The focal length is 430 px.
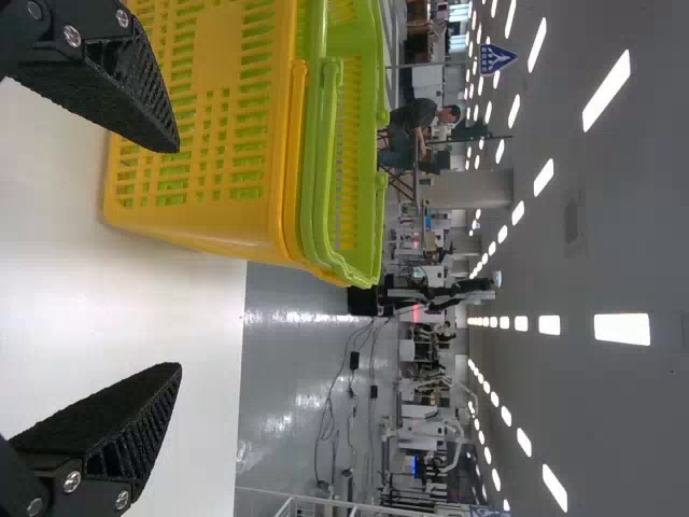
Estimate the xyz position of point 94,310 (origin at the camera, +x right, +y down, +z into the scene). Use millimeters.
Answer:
(-219, 47, 362)

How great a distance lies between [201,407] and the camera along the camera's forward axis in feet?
1.741

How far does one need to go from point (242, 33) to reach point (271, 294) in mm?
2297

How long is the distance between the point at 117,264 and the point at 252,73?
21.1 centimetres

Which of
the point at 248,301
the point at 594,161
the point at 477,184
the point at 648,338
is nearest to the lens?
the point at 248,301

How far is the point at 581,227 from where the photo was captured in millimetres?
4821

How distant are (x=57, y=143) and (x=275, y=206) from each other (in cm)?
18.9

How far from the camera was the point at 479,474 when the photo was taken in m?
7.707

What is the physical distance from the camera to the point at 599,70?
4.385 meters

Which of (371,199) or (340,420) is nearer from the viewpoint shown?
(371,199)

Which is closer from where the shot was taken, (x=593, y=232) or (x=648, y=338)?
(x=648, y=338)

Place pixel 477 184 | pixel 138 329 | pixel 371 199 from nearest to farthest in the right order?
pixel 138 329, pixel 371 199, pixel 477 184

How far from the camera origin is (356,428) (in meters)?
5.054

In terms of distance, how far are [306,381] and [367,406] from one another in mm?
2805

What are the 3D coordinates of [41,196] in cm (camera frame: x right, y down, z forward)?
(-23.0, -4.5, 31.4)

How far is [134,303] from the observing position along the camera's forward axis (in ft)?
1.337

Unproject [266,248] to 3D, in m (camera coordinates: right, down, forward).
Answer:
(-0.060, -0.006, 0.309)

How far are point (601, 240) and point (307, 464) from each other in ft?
11.903

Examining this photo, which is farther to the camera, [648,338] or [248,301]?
[648,338]

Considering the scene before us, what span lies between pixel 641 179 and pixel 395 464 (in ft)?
19.514

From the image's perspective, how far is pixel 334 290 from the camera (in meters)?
4.037

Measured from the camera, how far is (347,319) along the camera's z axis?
455.0 cm

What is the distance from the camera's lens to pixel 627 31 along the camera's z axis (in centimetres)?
383.3
